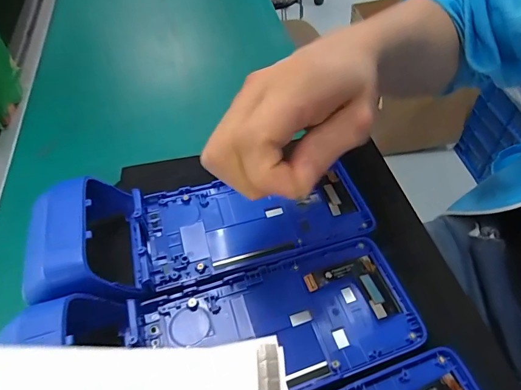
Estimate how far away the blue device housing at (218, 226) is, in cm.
27.9
